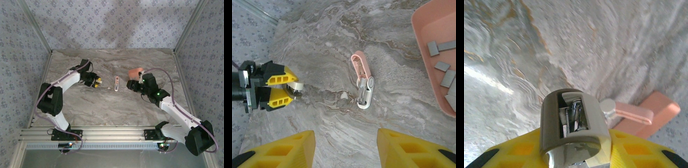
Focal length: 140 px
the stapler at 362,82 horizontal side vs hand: right
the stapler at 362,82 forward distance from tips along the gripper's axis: 18.3 cm
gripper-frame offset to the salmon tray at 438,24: 16.5 cm to the right, 6.5 cm up, 18.9 cm forward
